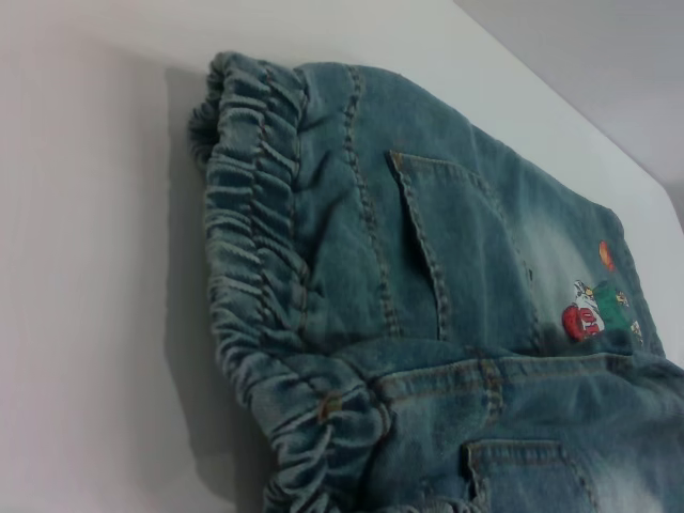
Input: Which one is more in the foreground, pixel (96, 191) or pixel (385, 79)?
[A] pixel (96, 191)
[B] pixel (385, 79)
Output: A
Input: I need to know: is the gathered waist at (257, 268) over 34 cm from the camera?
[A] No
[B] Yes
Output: A
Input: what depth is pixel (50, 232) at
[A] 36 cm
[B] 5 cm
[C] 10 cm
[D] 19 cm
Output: D
